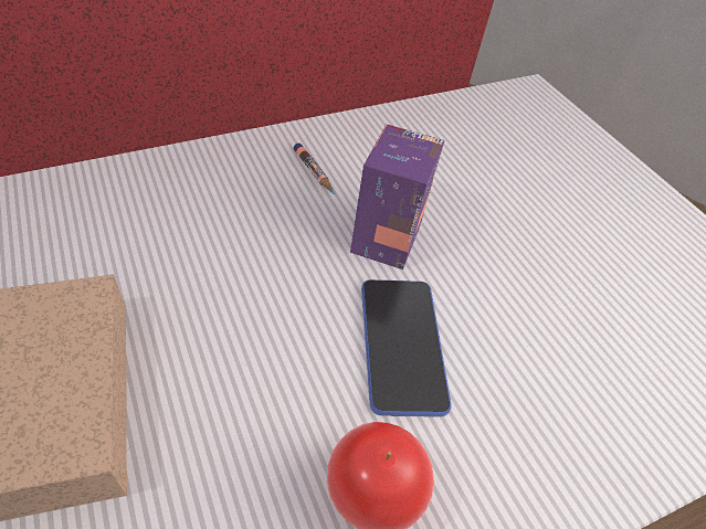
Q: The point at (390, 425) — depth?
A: 16.7 inches
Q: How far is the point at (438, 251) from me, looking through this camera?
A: 25.3 inches
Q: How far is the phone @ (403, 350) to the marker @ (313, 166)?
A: 11.3 inches
